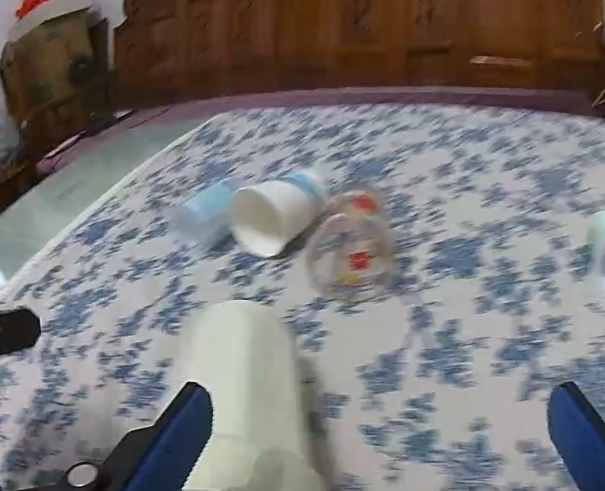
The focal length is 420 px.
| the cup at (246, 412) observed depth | 7.1 inches |
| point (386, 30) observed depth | 50.3 inches |
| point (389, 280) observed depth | 13.3 inches |
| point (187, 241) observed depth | 17.4 inches |
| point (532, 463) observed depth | 7.1 inches |
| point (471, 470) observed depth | 7.5 inches |
